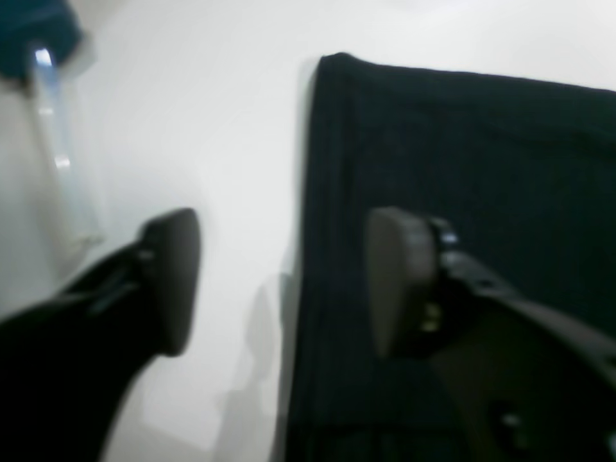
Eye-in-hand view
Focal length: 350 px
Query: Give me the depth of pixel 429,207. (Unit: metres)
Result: 0.201 m
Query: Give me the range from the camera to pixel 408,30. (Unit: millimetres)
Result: 221 mm
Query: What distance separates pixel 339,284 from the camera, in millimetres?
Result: 187 mm
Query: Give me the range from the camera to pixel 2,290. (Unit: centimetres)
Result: 17.8 cm
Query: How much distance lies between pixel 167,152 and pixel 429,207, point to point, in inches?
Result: 6.0 in
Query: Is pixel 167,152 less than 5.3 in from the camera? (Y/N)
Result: N
